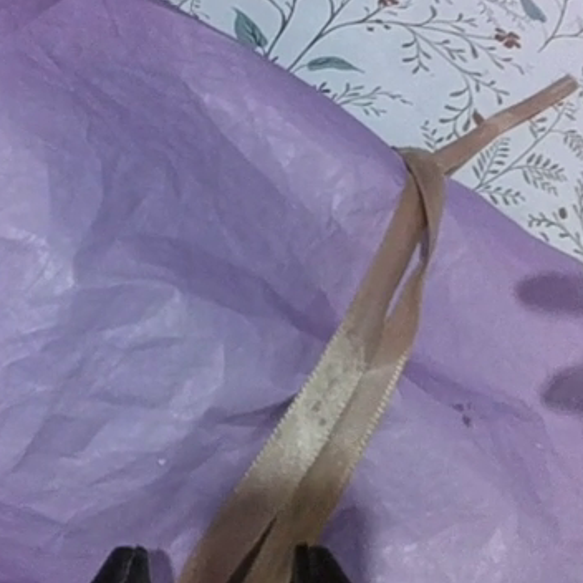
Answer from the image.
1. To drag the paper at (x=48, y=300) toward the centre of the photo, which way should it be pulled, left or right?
right
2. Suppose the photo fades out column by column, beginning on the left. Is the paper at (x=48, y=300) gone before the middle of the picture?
yes
